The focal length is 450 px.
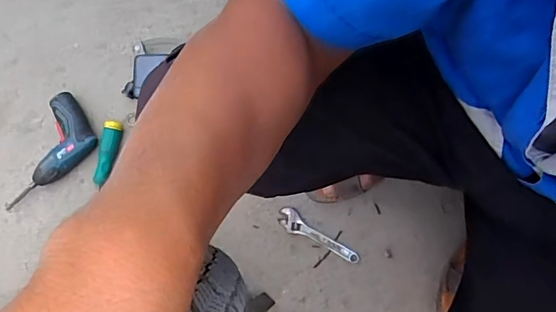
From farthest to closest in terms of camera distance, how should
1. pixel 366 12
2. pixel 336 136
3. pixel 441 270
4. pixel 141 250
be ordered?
pixel 441 270 → pixel 336 136 → pixel 366 12 → pixel 141 250

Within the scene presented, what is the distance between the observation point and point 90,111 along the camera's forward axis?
2.530 feet

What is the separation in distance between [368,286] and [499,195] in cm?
31.0

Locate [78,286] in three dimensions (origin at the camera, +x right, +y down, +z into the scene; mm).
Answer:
(-64, 41, 144)

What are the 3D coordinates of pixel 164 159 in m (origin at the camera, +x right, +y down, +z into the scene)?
(-0.047, 0.001, 0.186)

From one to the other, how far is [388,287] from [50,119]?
24.25 inches

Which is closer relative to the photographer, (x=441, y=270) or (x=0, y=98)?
(x=441, y=270)

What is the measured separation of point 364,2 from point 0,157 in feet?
2.34

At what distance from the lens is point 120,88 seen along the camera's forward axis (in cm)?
76.8

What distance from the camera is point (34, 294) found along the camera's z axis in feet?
0.48

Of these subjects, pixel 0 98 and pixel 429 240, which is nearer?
pixel 429 240

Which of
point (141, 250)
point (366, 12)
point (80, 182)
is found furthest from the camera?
point (80, 182)

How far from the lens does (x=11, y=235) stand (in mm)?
739

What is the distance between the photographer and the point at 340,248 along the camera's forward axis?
70.8 centimetres

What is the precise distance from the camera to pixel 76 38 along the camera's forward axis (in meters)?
0.77

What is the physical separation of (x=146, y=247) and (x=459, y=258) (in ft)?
2.02

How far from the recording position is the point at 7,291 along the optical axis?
72.2 cm

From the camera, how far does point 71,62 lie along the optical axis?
77.2 cm

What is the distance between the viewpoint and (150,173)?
17.9 cm

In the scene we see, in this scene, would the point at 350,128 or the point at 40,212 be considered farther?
the point at 40,212

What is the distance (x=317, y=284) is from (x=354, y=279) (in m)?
0.06

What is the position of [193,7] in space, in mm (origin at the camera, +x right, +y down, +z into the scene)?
(-145, -256, 778)

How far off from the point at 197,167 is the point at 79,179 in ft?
2.10
